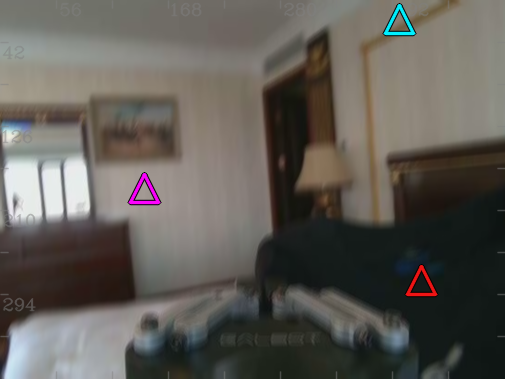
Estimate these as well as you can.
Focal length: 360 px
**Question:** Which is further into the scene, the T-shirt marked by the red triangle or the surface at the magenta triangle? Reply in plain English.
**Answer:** The farther one is the surface at the magenta triangle.

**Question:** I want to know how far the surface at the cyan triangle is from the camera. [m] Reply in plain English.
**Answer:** Looks like 2.31 m.

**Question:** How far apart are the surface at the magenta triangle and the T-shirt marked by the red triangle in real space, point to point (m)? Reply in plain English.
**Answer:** 3.32 m

